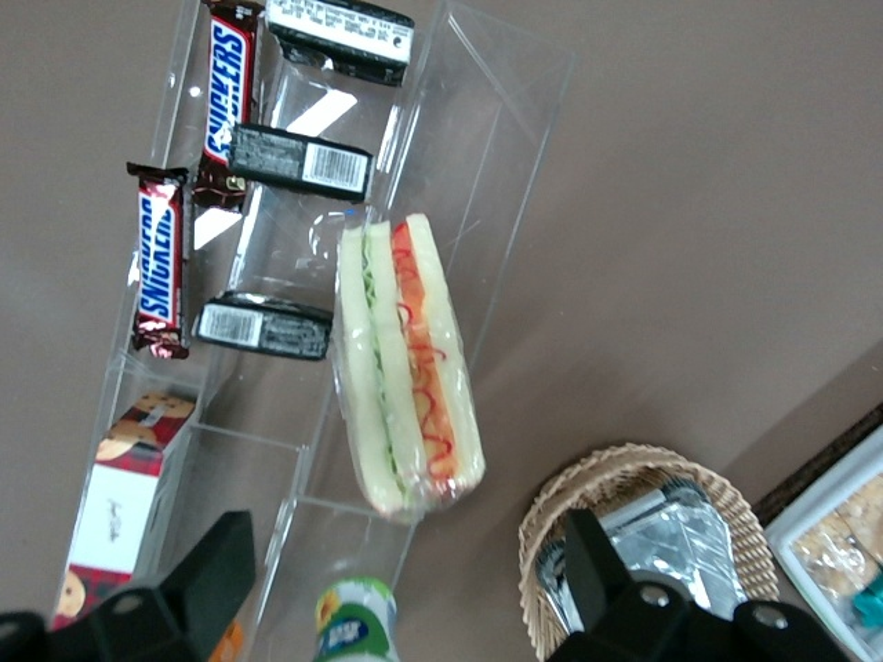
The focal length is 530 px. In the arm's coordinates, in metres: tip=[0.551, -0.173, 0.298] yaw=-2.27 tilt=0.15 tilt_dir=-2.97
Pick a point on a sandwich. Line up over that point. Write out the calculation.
Sandwich: pixel (407, 366)
Going straight down, the gripper lands at: (406, 424)
Error right in the picture ≈ 0.002 m
Error up in the picture ≈ 0.020 m
Picture right, in the arm's axes = (cos(yaw), sin(yaw)) = (cos(-2.27), sin(-2.27)) = (-0.644, -0.765)
Picture up, in the arm's axes = (-sin(yaw), cos(yaw)) = (0.765, -0.644)
Move = error right × picture right + error up × picture up = 0.002 × (-0.644, -0.765) + 0.020 × (0.765, -0.644) = (0.014, -0.014) m
Goal = tip + move = (0.551, -0.173) + (0.014, -0.014) = (0.565, -0.187) m
Length of the move = √(0.014² + (-0.014)²) = 0.01980 m
Lined up before moving (within 0.02 m)? 0.01980 < 0.02, so yes
